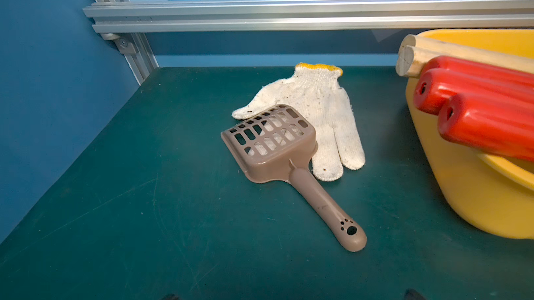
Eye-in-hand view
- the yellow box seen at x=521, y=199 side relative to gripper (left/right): right
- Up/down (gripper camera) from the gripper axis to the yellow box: up
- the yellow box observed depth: 133 mm
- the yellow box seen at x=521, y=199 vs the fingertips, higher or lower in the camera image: higher
